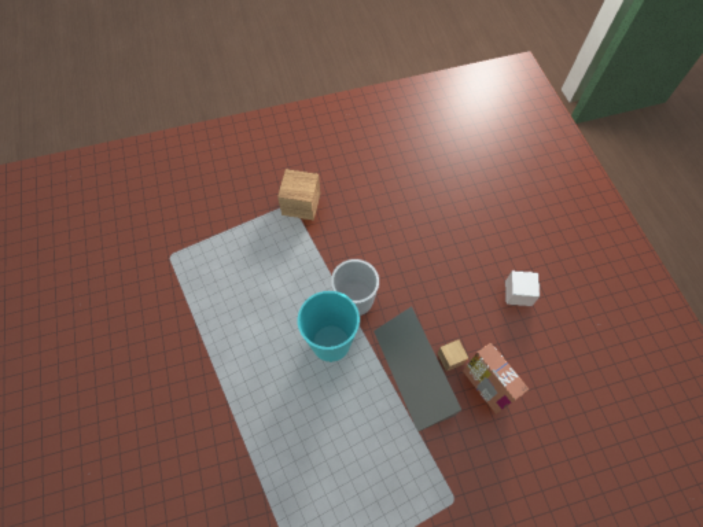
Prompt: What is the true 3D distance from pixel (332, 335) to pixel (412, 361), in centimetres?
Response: About 12.0 cm

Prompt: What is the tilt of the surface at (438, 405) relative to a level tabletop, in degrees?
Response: About 39 degrees

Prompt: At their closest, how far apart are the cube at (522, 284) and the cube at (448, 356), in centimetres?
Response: About 10.4 cm

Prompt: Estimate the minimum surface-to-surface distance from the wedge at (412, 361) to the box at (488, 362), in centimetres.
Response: About 3.7 cm

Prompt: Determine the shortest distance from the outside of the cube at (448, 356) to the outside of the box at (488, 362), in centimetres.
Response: About 0.7 cm

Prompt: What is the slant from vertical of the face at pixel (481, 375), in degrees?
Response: About 0 degrees

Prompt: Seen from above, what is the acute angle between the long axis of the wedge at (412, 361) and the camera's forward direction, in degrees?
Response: About 22 degrees

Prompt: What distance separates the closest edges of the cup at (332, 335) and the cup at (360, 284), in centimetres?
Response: About 0.9 cm

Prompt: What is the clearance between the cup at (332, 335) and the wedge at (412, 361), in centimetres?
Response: About 3.6 cm

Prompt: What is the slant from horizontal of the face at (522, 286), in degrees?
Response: About 0 degrees

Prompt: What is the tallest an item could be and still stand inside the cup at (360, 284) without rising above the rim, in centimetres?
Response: About 5.9 cm

